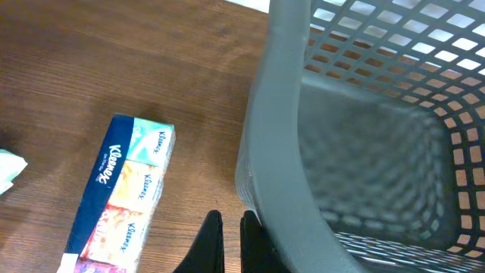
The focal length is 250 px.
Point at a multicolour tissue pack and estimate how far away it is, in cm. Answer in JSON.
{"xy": [122, 194], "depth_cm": 27.0}
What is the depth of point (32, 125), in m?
0.321
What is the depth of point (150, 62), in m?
0.384
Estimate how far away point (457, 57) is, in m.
0.312
